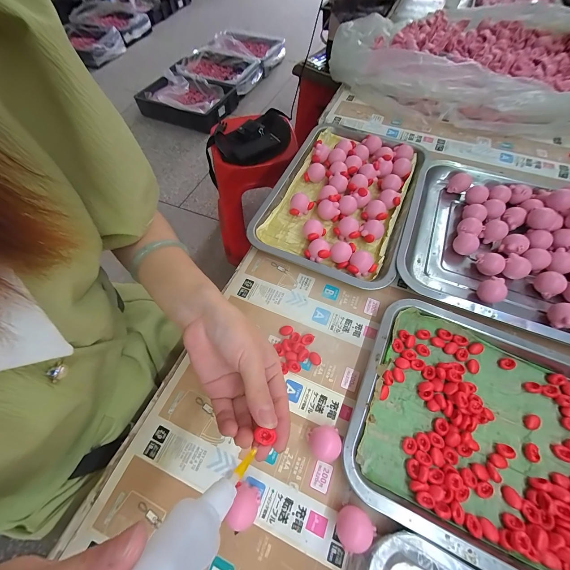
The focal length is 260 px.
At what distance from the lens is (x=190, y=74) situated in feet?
7.29

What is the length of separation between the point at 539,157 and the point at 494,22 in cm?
59.5

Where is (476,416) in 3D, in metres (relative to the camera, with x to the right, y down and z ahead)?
(0.191, 0.131, 0.260)

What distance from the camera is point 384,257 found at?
353 millimetres

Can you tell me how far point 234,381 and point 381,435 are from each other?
0.526 feet

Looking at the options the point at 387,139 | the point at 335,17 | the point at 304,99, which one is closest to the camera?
the point at 387,139

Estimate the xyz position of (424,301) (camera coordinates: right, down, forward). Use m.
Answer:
(0.167, 0.020, 0.312)

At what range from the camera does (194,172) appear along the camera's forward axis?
171.8cm

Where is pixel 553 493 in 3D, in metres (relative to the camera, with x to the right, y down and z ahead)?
(0.239, 0.186, 0.232)

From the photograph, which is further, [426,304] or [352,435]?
[426,304]

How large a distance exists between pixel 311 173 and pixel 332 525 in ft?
1.47

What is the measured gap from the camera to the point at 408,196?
41.7 cm

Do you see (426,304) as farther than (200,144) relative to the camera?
No

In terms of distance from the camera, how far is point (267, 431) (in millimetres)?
187

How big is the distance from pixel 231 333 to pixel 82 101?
0.17 meters

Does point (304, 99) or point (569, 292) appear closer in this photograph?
point (569, 292)

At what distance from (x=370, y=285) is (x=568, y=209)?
1.022 feet

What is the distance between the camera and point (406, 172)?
43.1 cm

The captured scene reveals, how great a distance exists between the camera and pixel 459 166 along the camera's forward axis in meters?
0.42

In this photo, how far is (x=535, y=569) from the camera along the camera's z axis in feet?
0.69

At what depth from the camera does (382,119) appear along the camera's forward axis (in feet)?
1.66

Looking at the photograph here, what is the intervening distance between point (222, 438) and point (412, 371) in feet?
0.70

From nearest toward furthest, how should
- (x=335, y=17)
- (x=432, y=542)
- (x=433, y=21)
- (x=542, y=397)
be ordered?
(x=432, y=542), (x=542, y=397), (x=433, y=21), (x=335, y=17)
